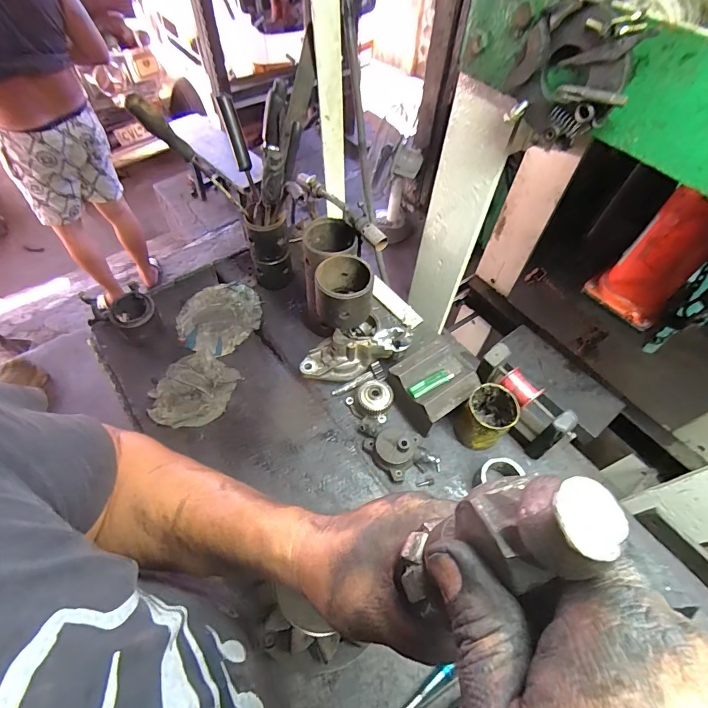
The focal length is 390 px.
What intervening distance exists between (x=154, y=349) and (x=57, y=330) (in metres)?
1.727

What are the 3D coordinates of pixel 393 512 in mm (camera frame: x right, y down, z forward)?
(24, 97, 240)

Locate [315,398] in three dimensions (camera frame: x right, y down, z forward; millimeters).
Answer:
(-74, 85, 743)

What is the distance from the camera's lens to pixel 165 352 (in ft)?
2.588

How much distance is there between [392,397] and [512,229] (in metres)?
0.652

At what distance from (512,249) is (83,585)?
44.88 inches

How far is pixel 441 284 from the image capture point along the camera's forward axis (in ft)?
3.099

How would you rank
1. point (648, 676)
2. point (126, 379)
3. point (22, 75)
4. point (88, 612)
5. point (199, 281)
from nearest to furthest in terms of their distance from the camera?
1. point (648, 676)
2. point (88, 612)
3. point (126, 379)
4. point (199, 281)
5. point (22, 75)

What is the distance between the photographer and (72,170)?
1.574m

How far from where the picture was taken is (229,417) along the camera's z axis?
2.383 ft

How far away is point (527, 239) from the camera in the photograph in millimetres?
1039

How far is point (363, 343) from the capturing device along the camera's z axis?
70.2 centimetres

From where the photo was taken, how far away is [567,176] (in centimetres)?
87.0

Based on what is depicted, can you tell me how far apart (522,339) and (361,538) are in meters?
0.898

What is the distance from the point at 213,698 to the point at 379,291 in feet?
2.341

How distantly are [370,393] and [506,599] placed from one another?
0.565 m

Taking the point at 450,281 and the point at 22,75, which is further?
the point at 22,75

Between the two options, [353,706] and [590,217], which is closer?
[353,706]

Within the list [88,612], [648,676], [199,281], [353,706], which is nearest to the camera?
[648,676]

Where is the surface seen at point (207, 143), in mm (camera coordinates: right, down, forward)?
(-853, -1230, 2287)

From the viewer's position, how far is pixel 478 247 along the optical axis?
4.041 ft

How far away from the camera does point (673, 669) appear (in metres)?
0.093

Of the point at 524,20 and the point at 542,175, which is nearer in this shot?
the point at 524,20
